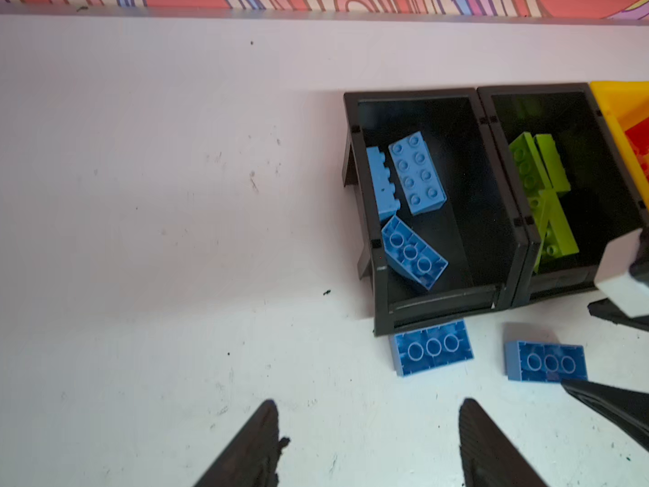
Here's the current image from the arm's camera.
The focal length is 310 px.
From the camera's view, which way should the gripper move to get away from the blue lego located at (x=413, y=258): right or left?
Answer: left
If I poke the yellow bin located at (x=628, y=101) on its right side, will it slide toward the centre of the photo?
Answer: yes
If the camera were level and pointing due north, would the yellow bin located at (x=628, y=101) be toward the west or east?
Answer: east
